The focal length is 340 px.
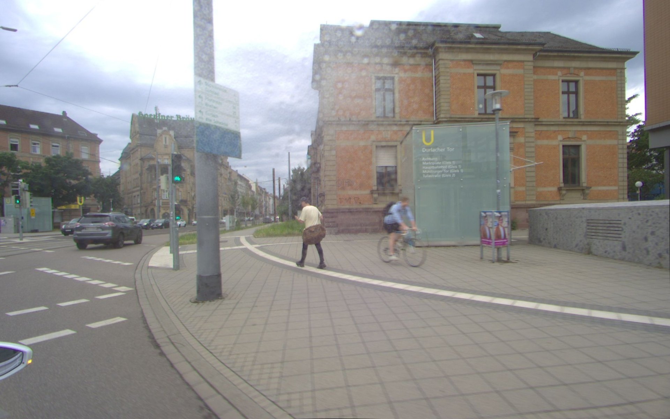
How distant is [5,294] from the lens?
6696 mm

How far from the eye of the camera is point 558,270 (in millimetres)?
7370

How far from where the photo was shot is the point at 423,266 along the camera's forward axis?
8.32 meters

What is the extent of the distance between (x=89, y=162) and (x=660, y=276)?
76340mm

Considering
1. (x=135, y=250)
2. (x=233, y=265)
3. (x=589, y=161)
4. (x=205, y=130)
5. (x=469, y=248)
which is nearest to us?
(x=205, y=130)

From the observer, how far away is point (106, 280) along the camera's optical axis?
8275 millimetres

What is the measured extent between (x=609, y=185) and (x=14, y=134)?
253ft

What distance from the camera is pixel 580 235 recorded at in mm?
9715

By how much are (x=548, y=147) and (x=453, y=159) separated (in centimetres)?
1387

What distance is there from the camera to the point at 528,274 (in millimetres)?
7036

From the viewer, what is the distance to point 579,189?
2210cm

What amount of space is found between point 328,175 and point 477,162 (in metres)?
10.1

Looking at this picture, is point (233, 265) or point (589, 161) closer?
point (233, 265)

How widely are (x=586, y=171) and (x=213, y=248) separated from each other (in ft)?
81.3

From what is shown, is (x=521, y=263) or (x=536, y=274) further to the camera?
(x=521, y=263)

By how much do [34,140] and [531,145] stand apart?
235 ft

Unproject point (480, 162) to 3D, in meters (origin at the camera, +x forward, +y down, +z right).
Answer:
(12.13, -1.82, 5.13)

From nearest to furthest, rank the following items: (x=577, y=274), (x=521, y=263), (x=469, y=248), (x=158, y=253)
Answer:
1. (x=577, y=274)
2. (x=521, y=263)
3. (x=469, y=248)
4. (x=158, y=253)

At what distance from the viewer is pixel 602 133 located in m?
22.4

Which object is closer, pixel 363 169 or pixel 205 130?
pixel 205 130

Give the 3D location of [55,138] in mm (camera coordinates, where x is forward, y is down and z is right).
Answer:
(58762, -12690, -48003)

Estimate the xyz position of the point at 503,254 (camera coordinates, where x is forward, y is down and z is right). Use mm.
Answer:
(8886, 953, 4355)

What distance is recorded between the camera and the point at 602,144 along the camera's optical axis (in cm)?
2240
